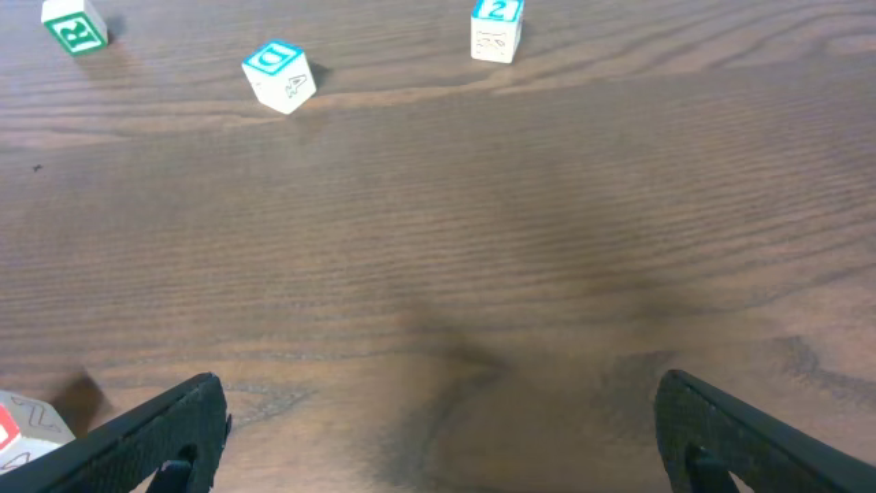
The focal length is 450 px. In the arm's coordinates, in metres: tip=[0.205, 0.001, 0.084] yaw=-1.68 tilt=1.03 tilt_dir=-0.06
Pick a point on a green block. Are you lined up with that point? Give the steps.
Green block: pixel (73, 26)
Going straight down, the gripper lands at: (454, 470)
Offset right in the image: about -0.280 m
Offset up in the image: about 0.297 m
Image right, in the arm's axes = (cos(yaw), sin(yaw)) = (cos(-1.68), sin(-1.68)) = (-0.109, -0.994)
Image up, in the arm's axes = (-sin(yaw), cos(yaw)) = (0.994, -0.109)
Move = offset right * image right + offset up * image up = -0.280 * (-0.109, -0.994) + 0.297 * (0.994, -0.109) = (0.326, 0.246) m
Target = tip + move = (0.205, 0.001) + (0.326, 0.246) = (0.531, 0.247) m
Length of the move = sqrt(0.326^2 + 0.246^2) = 0.408 m
Lined up (within 0.02 m)? 0.408 >= 0.02, so no
